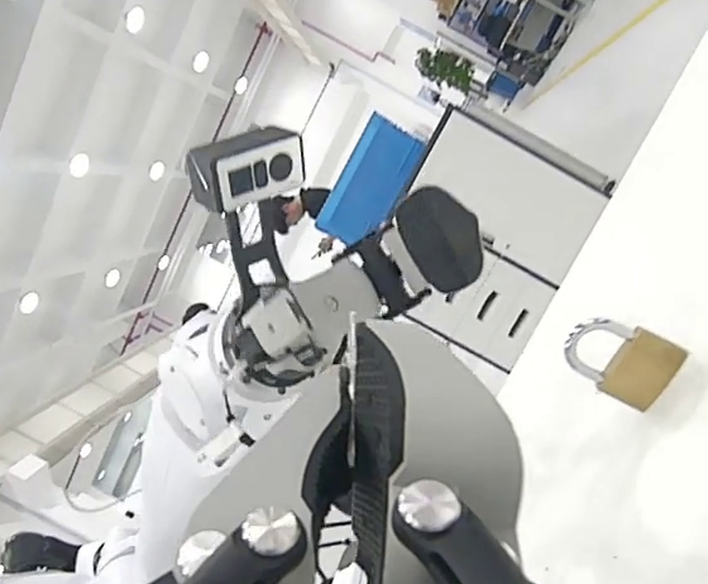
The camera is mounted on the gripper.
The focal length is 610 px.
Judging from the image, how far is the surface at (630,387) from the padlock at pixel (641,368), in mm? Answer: About 13mm.
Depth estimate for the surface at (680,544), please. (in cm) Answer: Approximately 27.1cm.
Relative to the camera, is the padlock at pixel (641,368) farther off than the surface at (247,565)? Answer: Yes
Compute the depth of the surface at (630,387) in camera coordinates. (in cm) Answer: Looks like 35.9cm.
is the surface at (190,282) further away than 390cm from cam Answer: Yes
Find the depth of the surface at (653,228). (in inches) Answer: Approximately 19.1in.
